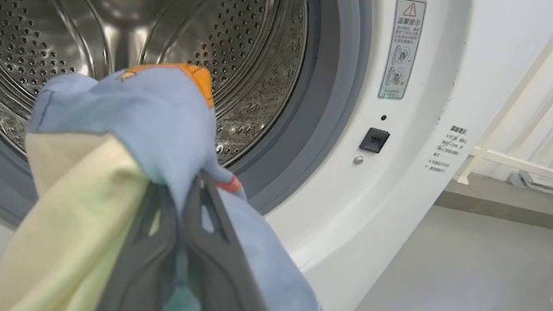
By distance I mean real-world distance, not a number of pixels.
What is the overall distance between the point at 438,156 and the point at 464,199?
3.909 feet

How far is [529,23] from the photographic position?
34.1 cm

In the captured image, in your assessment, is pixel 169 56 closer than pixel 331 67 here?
No

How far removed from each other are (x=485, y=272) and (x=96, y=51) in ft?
3.840

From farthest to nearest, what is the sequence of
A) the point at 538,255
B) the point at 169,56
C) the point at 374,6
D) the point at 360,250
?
the point at 538,255, the point at 169,56, the point at 360,250, the point at 374,6

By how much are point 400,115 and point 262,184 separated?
0.428ft

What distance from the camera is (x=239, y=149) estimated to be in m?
0.398

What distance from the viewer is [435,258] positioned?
1199 millimetres

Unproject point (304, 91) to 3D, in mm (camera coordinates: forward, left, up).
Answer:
(355, -23, 54)

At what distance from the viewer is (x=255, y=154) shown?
380mm

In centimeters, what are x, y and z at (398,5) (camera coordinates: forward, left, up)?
(30.8, -8.7, 10.9)

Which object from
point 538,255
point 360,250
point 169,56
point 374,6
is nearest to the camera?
point 374,6

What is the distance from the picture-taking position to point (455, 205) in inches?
58.44

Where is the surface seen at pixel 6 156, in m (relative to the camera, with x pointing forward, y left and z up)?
(0.284, 0.210, -0.004)

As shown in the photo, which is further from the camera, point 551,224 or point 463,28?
point 551,224

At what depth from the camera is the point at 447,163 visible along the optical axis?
0.399 m

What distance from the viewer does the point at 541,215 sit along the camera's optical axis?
64.58 inches

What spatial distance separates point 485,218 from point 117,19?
1441 millimetres

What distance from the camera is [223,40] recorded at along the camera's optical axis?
56.6 cm

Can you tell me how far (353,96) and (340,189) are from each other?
3.82 inches

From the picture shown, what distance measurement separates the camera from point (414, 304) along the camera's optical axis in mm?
1004

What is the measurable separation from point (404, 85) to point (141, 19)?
35.1 centimetres

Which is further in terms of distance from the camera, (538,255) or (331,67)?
(538,255)
